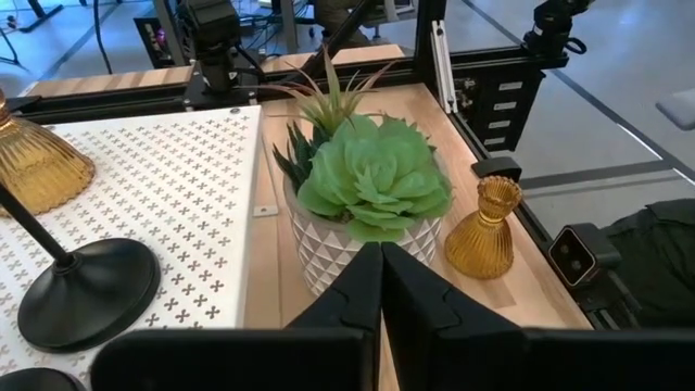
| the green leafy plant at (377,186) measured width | 10.0 cm |
